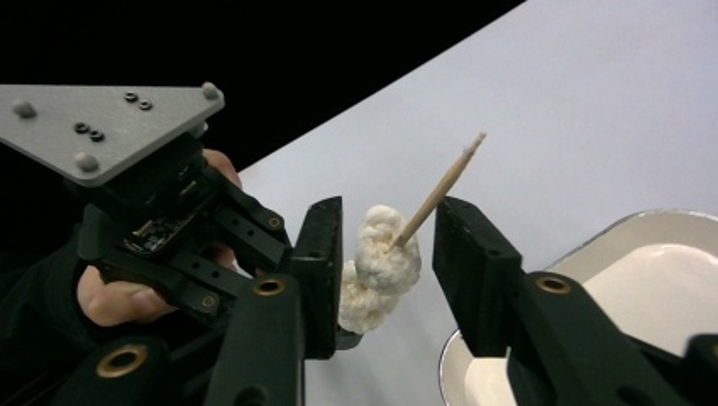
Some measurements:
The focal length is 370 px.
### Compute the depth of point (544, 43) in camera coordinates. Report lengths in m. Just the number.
0.376

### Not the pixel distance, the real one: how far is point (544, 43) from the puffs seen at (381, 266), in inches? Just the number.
15.3

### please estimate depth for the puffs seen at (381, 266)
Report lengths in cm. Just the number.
8.4

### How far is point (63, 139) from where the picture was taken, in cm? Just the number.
12.4

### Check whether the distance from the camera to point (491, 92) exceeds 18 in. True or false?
false

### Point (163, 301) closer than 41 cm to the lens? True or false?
true

